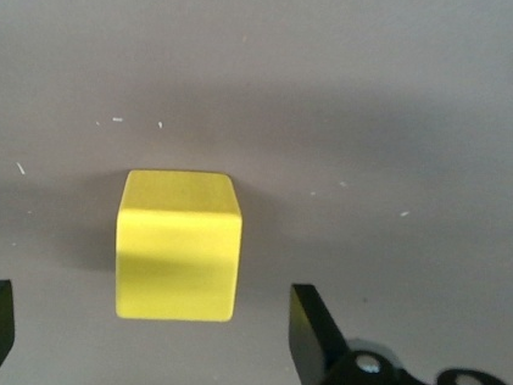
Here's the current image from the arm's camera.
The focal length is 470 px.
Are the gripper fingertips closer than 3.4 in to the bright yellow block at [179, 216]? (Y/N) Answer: Y
